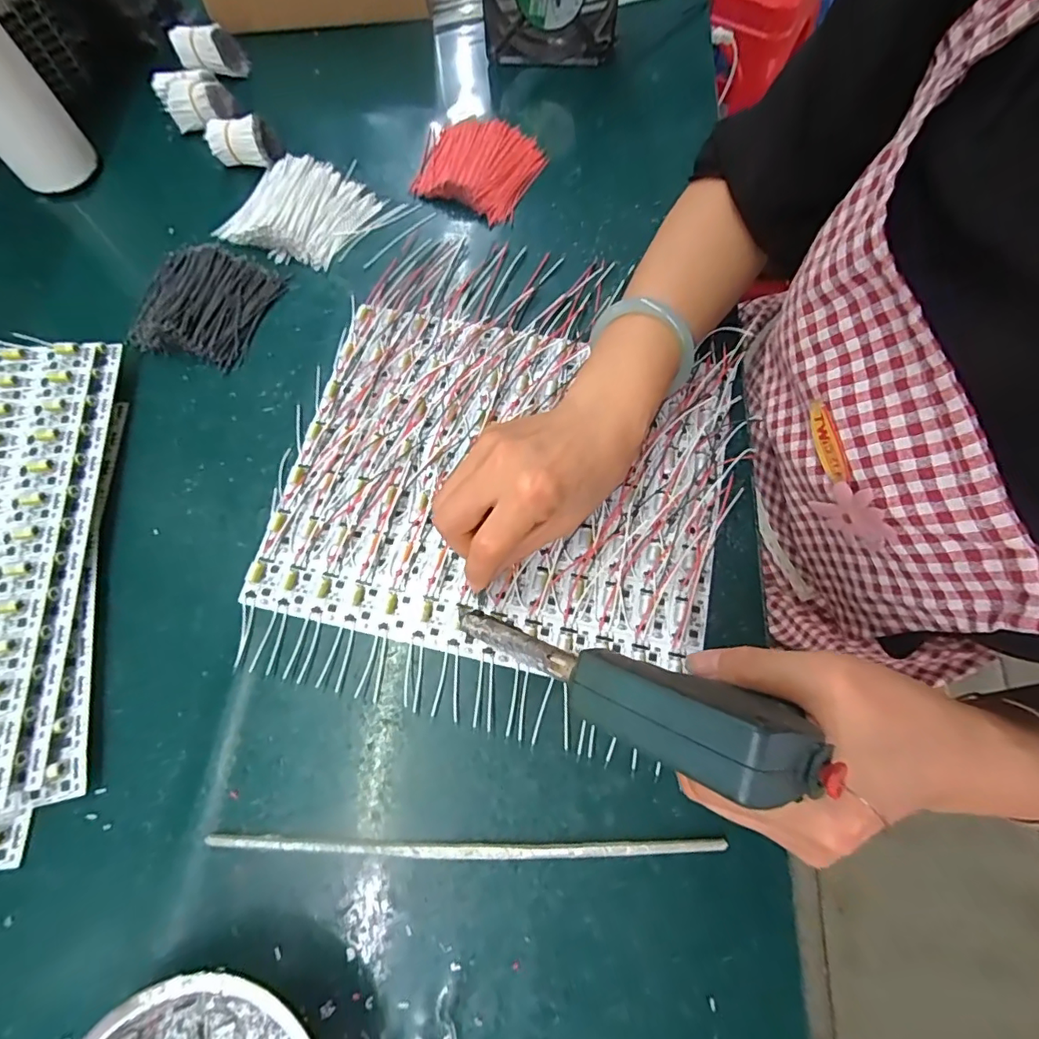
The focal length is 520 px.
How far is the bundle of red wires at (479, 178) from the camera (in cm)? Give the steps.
Opposite edges: (427, 147), (527, 191)
Actual span: about 9.4 cm
Span in pixels = sqrt((527 - 427)^2 + (191 - 147)^2) = 109 px
Depth = focal length * actual span / span in pixels = 520 * 9.4 / 109 = 44.8 cm
